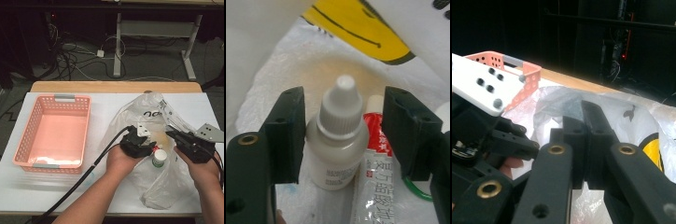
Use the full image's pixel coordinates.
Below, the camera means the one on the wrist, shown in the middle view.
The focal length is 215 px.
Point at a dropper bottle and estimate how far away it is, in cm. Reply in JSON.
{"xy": [336, 144], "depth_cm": 9.4}
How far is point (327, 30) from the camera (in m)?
0.17
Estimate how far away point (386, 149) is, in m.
0.14
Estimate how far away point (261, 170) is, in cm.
6.0
